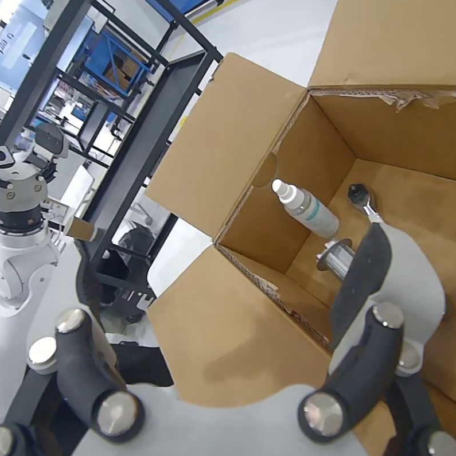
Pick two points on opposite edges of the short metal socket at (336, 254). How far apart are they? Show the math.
Physical size ≈ 4.5 cm
Edges: (329, 270), (344, 239)
Size in pixels = sqrt((344 - 329)^2 + (270 - 239)^2) = 34 px
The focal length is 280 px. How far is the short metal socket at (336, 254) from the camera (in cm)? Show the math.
Distance = focal length * physical size / size in pixels = 280 * 4.5 / 34 = 37.1 cm
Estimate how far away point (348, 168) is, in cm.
43.3
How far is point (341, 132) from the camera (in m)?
0.38
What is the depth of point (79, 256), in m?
0.10
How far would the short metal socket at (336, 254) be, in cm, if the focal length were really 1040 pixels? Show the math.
Distance = focal length * physical size / size in pixels = 1040 * 4.5 / 34 = 137.6 cm
